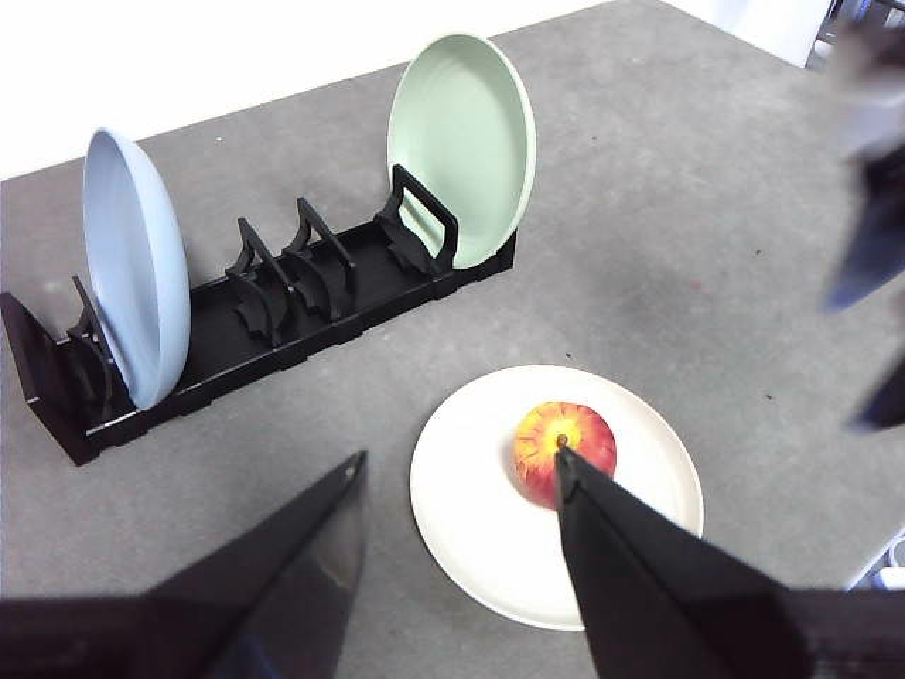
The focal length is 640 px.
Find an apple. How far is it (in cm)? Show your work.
Location: (555, 425)
Opposite edges: (516, 473), (605, 423)
Size in pixels = sqrt((605 - 516)^2 + (473 - 423)^2) = 102 px
True size ≈ 7.0 cm
Distance from the camera = focal length * true size / size in pixels = 640 * 7.0 / 102 = 43.9 cm
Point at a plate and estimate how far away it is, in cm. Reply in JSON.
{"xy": [460, 119], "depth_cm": 58.6}
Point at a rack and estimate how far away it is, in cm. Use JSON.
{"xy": [280, 307], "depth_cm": 55.7}
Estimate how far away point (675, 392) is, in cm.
53.6
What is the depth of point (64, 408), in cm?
45.8
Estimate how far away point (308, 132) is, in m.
0.777
